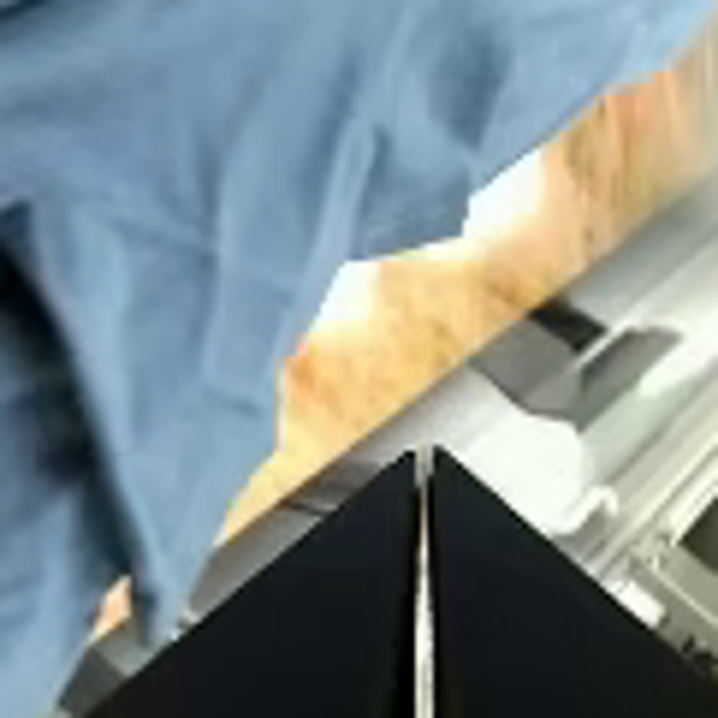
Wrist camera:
**Tell me the distance between the camera and the spot at pixel 418,163.**
42.5 cm.

**Which is the closer of the two, the spot at pixel 32,26 or the spot at pixel 240,293?**
The spot at pixel 32,26.

**How much further from the lens than the spot at pixel 20,359 is the spot at pixel 323,163?**
5.3 cm.

**camera to the spot at pixel 2,198 distance pls**
30.7 cm.

**how far between the spot at pixel 20,359 and the spot at pixel 252,335**
7.4 cm.

**Distance of the spot at pixel 252,335 from the lens?**
39.1 cm.

